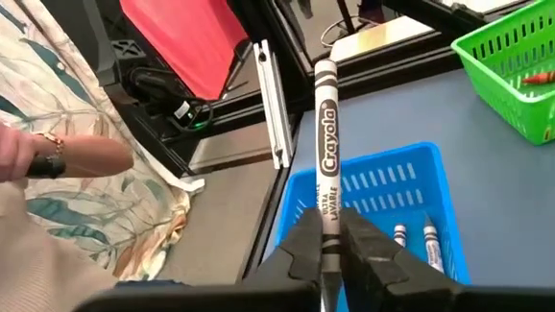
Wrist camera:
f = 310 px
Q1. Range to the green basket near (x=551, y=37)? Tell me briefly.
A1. Roughly 27.5 cm.

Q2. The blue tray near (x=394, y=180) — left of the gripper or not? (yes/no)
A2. No

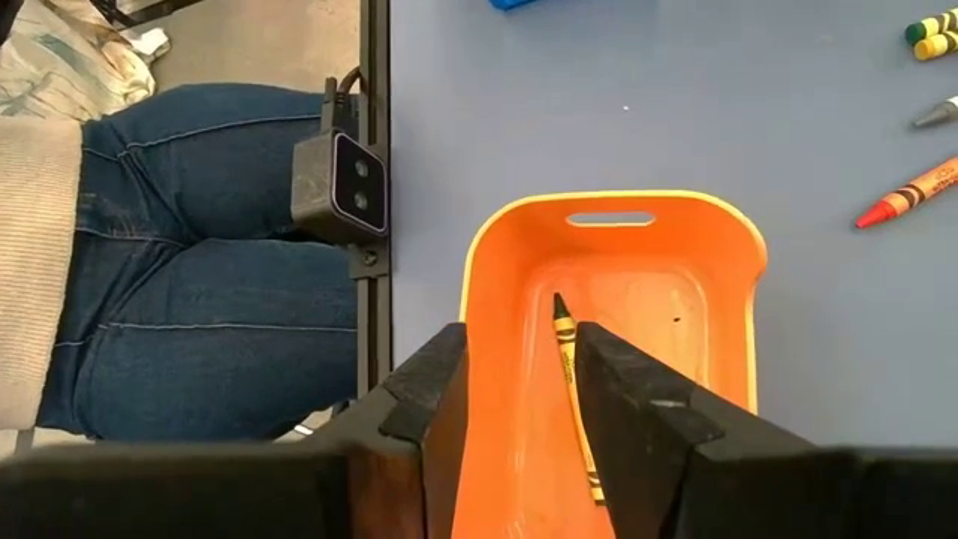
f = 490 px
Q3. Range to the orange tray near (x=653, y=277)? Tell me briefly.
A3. Roughly 22.0 cm.

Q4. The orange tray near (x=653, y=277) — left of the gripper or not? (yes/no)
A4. No

